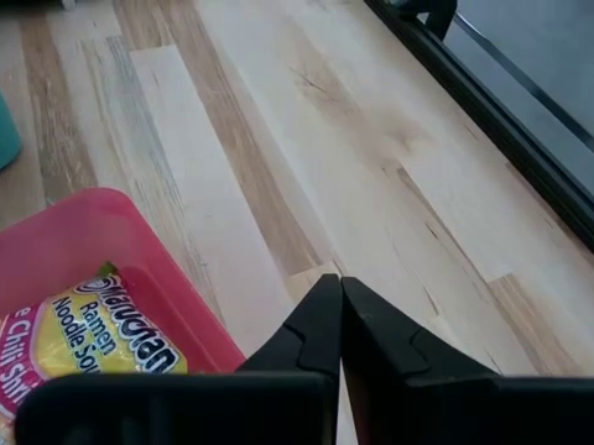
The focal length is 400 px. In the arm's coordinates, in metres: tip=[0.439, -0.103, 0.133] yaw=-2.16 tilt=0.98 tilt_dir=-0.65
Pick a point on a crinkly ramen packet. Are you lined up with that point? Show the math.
Crinkly ramen packet: pixel (84, 333)
Spot straight below the gripper: (299, 404)
Offset right in the picture ≈ -0.102 m
Offset up in the picture ≈ 0.016 m
Picture right, in the arm's axes = (cos(yaw), sin(yaw)) = (cos(-2.16), sin(-2.16)) = (-0.556, -0.831)
Picture up, in the arm's axes = (-sin(yaw), cos(yaw)) = (0.831, -0.556)
Move = offset right · picture right + offset up · picture up = -0.102 · (-0.556, -0.831) + 0.016 · (0.831, -0.556) = (0.070, 0.076) m
New position = tip + move = (0.439, -0.103) + (0.070, 0.076) = (0.509, -0.027) m
Length of the move = √(0.070² + 0.076²) = 0.103 m
Lined up (within 0.02 m)? 0.103 ≥ 0.02, so no
